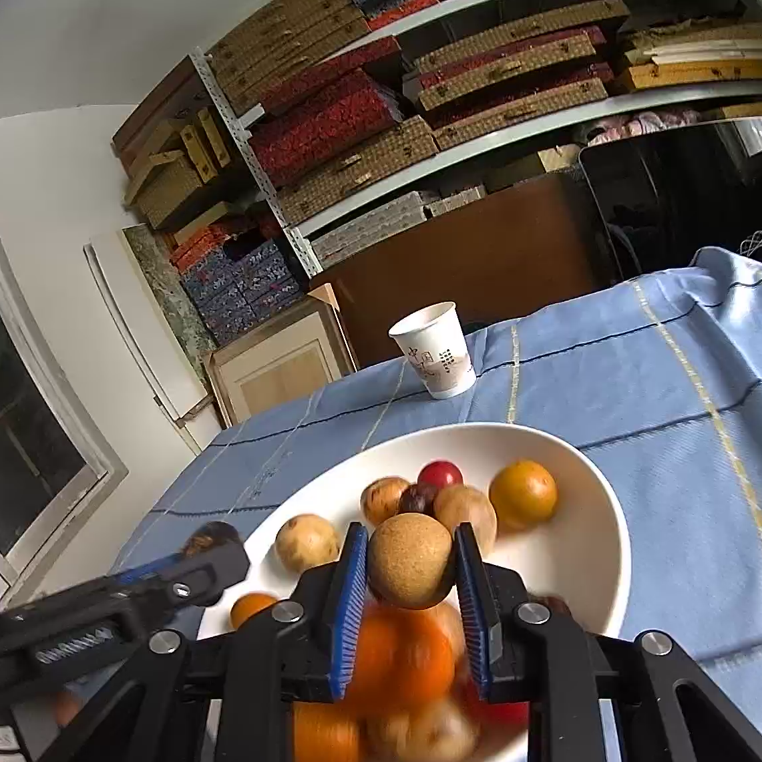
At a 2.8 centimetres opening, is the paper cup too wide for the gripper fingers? yes
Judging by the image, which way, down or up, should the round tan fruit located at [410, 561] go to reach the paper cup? up
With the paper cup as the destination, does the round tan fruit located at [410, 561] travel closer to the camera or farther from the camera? farther
